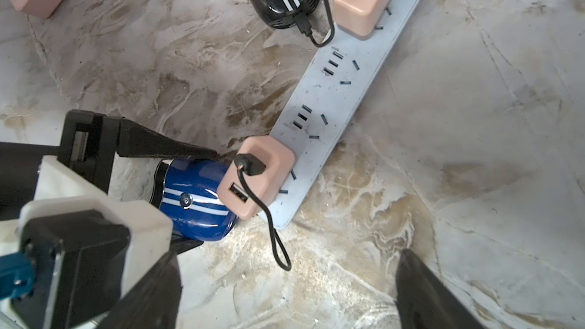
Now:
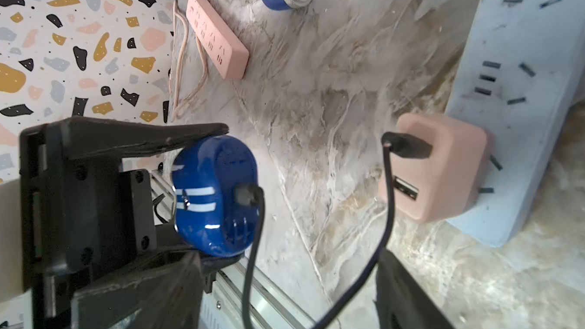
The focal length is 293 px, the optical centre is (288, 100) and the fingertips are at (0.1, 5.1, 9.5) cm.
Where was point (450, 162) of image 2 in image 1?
[273, 178]
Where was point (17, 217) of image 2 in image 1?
out of view
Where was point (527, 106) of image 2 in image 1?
[318, 142]
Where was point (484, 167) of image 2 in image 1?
[286, 177]
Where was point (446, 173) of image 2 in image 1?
[269, 185]
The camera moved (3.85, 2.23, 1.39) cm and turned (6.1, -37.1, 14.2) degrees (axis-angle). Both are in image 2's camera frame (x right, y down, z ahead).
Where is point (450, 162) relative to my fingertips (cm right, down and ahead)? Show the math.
Match in image 1: (273, 178)
Lens distortion: small
Without the rotation = (273, 178) rotated by (-6.1, 37.1, -14.2) degrees = (522, 210)
Disparity in x = 522 - 450 = 72 px
Pixels from centre = 522 - 288 = 234 px
Depth = (focal length * move right - pixels from centre * move ahead) / disparity = (293 * 3.85 - 234 * 1.39) / 72 = (1128.05 - 325.26) / 72 = 802.79 / 72 = 11.1 cm
Right of the camera: about 6.1 cm
Down from the camera: about 2.2 cm
Offset = (right, down, depth) - fingertips = (6.1, 2.2, 11.1) - (0.1, 5.1, 9.5) = (6.0, -2.9, 1.6) cm
Is that point where the fingertips would close? no
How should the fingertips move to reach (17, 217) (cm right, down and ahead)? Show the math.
Match in image 1: out of view, so can't triangulate
Estimated depth: about 14.1 cm
Right of the camera: about -13.1 cm
Down from the camera: about 5.3 cm
Offset = (right, down, depth) - fingertips = (-13.1, 5.3, 14.1) - (0.1, 5.1, 9.5) = (-13.2, 0.2, 4.6) cm
Is that point where the fingertips would close? no
